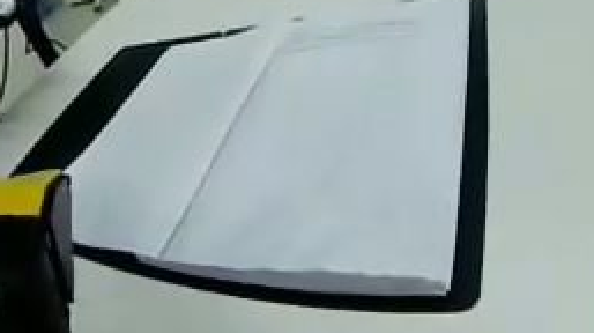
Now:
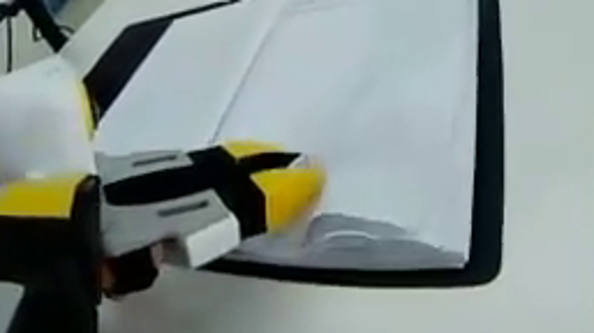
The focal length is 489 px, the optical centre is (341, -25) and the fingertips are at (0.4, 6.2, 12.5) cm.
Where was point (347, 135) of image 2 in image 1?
[338, 171]
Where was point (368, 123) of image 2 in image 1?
[359, 161]
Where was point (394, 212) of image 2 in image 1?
[379, 244]
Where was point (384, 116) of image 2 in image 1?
[374, 156]
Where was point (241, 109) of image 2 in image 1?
[235, 142]
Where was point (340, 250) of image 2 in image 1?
[325, 276]
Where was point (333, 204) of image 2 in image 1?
[321, 234]
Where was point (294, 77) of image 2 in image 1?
[289, 113]
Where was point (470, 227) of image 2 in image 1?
[452, 259]
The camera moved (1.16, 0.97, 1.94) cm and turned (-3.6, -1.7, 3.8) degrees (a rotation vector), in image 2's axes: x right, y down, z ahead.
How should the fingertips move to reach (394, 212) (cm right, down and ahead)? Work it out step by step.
Match in image 1: (379, 244)
Lens distortion: too large to triangulate
Estimated depth: about 22.3 cm
Right of the camera: about 2.6 cm
Down from the camera: about 11.9 cm
From the fingertips = (right, down, depth) - fingertips = (2.6, 11.9, 22.3) - (0.4, 6.2, 12.5) = (2.2, 5.7, 9.8) cm
Is that point where the fingertips would close? no
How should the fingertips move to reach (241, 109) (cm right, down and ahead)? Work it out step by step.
Match in image 1: (235, 142)
Lens distortion: small
Corrected for the turn = (235, 142) rotated by (3.6, 1.7, -3.8) degrees = (262, 114)
Disparity in x = 262 - 241 = 21 px
Pixels from centre = 262 - 341 = -79 px
Depth = (focal length * move right - pixels from centre * move ahead) / disparity = (489 * 1.16 - (-79) * 1.94) / 21 = (567.24 - (-153.26)) / 21 = 720.5 / 21 = 34.3 cm
Right of the camera: about -7.3 cm
Down from the camera: about 9.8 cm
From the fingertips = (right, down, depth) - fingertips = (-7.3, 9.8, 34.3) - (0.4, 6.2, 12.5) = (-7.7, 3.6, 21.8) cm
Is that point where the fingertips would close? no
